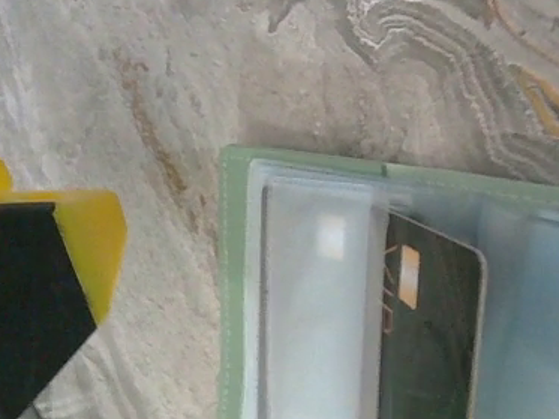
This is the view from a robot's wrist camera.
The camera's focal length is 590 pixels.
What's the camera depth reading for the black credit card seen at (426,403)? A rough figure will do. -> About 5 in
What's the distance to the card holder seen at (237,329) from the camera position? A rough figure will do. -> About 8 in
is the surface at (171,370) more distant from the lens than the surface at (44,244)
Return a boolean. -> True
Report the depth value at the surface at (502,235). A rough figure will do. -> About 5 in
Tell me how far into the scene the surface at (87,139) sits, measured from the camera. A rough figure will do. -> About 10 in
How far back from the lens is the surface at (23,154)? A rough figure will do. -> About 13 in
